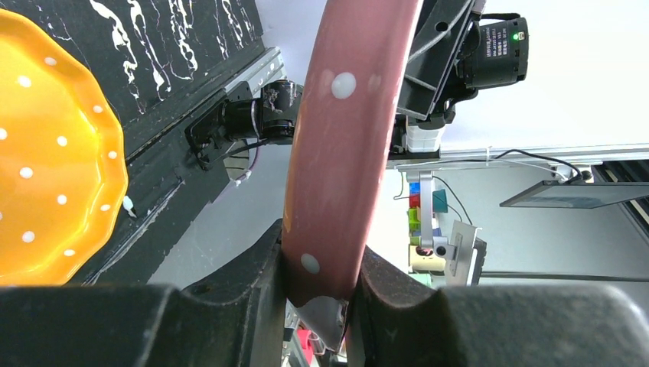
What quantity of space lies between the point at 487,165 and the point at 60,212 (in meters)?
0.774

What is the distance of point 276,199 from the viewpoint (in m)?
0.729

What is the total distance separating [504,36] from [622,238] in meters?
3.489

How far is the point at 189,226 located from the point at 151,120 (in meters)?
0.147

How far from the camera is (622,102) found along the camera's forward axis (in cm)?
64.3

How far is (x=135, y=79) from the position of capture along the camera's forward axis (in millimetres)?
369

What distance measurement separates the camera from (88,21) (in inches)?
12.42

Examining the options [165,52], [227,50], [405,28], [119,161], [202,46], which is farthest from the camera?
[227,50]

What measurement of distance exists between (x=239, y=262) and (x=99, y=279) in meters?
0.302

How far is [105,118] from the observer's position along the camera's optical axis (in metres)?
0.291

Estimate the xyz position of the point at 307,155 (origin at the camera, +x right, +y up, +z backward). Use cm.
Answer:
(-0.3, 0.8, -8.2)

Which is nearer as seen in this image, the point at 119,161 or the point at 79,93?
the point at 79,93

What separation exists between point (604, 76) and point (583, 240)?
2.881 metres

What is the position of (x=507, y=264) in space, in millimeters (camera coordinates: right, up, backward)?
(1633, -671, -2842)

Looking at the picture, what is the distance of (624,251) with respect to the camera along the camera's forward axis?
2.704m

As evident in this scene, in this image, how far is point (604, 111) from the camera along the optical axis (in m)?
0.659

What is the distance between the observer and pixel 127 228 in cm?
35.3

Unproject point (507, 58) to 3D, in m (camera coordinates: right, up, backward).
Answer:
(0.169, 0.115, -0.294)

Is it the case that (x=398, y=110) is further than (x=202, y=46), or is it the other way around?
(x=202, y=46)

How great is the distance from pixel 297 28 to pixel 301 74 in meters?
0.102

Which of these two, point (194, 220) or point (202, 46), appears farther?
point (202, 46)

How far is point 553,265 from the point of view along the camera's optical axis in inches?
108.68

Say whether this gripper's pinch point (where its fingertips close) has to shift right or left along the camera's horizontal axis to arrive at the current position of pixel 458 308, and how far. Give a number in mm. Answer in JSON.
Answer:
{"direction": "right", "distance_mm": 16}

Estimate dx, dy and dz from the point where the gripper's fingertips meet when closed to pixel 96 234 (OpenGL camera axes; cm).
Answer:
(-18.4, -2.2, -12.5)

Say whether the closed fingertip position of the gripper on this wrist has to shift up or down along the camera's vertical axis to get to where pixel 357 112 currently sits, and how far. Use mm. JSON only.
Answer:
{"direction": "up", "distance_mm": 34}

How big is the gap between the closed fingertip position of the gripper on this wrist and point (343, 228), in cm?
6.8

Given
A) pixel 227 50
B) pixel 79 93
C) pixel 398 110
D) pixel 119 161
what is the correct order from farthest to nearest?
1. pixel 227 50
2. pixel 119 161
3. pixel 79 93
4. pixel 398 110
